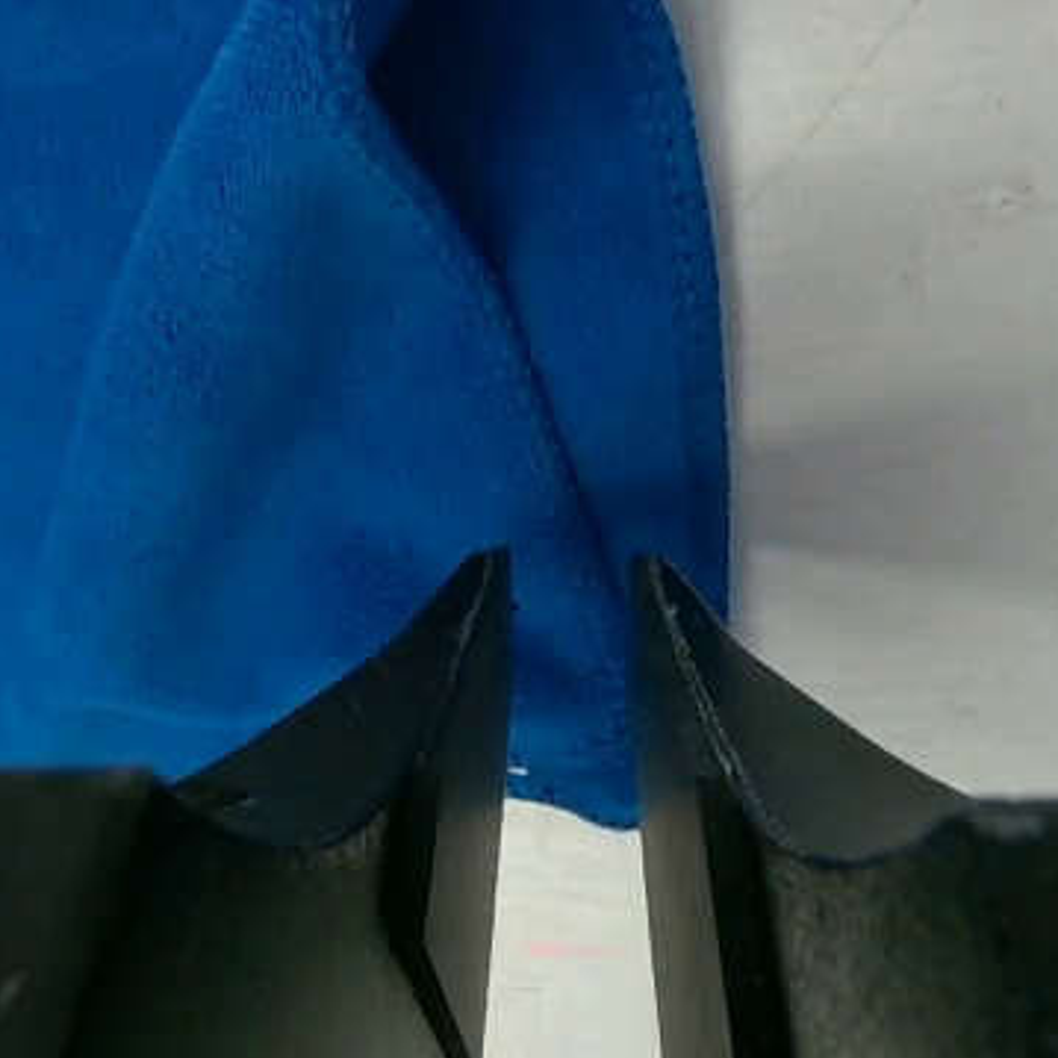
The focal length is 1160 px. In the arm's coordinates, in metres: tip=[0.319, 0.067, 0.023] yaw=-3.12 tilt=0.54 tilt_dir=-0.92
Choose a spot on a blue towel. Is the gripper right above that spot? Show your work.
Blue towel: at (145, 266)
Going straight down, the gripper lands at: (588, 546)
Offset right in the image ≈ -0.059 m
Offset up in the image ≈ 0.034 m
Image right, in the arm's axes = (cos(yaw), sin(yaw)) = (cos(-3.12), sin(-3.12)) = (-1.000, -0.022)
Image up, in the arm's axes = (-sin(yaw), cos(yaw)) = (0.022, -1.000)
Move = offset right · image right + offset up · image up = -0.059 · (-1.000, -0.022) + 0.034 · (0.022, -1.000) = (0.060, -0.033) m
New position = tip + move = (0.319, 0.067) + (0.060, -0.033) = (0.379, 0.034) m
Length of the move = √(0.060² + (-0.033)²) = 0.068 m
Lined up (within 0.02 m)? 0.068 ≥ 0.02, so no
